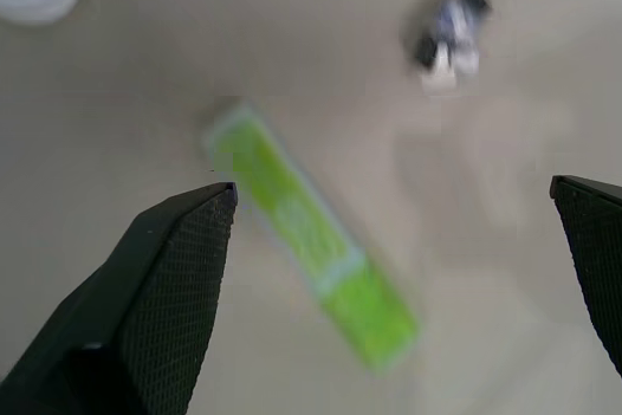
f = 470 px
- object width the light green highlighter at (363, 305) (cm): 2.3
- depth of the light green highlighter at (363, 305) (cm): 19.5
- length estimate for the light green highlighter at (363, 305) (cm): 12.5
